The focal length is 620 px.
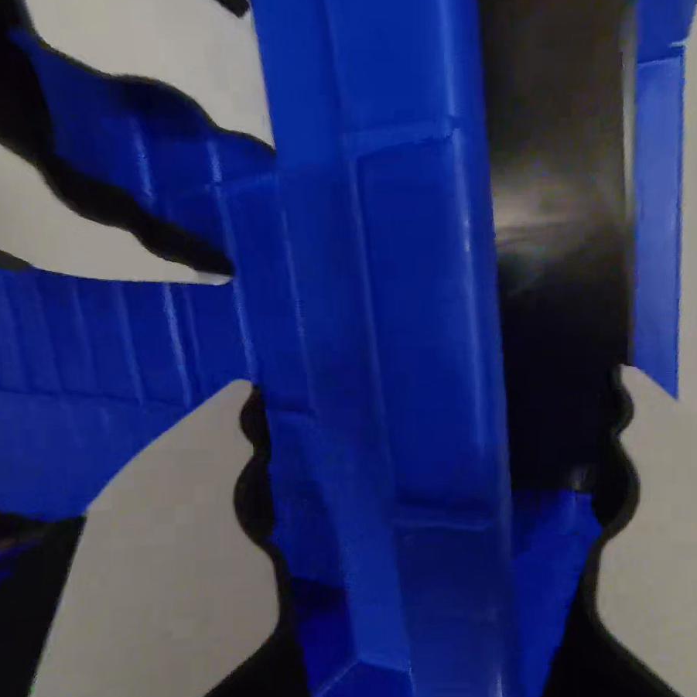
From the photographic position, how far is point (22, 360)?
1.020 feet

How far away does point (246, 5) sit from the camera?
0.489ft

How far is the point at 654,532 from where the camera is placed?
7.7 cm

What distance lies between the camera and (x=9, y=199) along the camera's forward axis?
16.8 centimetres

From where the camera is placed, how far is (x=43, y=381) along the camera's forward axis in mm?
307

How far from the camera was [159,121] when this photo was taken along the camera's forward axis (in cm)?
23.2

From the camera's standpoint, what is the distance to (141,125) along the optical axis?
23.7 centimetres

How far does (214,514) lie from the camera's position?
91 mm

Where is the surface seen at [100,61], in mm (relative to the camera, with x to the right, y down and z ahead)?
(-49, -58, 150)

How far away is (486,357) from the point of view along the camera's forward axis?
0.387 feet
